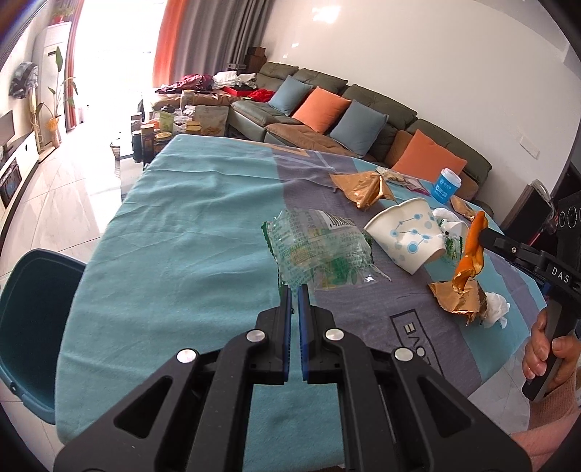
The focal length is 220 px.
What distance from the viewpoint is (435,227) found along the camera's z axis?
0.737 ft

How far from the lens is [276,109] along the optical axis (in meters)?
1.955

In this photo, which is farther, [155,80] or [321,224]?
[155,80]

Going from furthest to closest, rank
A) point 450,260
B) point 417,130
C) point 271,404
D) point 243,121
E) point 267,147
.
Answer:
point 243,121, point 417,130, point 267,147, point 450,260, point 271,404

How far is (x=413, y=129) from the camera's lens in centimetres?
137.3

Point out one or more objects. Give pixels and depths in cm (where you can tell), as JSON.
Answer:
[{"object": "clear green-printed plastic wrapper", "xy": [320, 251]}, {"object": "teal tablecloth", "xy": [174, 236], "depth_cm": 17.6}]

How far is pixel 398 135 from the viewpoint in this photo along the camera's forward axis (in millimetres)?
1411

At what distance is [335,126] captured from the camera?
169.0 cm

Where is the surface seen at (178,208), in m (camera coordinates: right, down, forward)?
(-0.115, -0.026, 0.200)

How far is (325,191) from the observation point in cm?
30.1

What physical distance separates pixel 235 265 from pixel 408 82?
2.048 m

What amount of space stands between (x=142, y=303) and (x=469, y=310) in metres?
0.306

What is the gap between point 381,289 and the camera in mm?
201

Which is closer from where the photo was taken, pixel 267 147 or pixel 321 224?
pixel 321 224

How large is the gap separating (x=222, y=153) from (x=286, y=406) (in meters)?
0.314

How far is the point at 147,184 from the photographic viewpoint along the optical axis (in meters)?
0.214

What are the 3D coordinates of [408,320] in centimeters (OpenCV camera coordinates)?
(10.8, 8.1, 18.1)

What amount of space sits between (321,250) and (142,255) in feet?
0.464
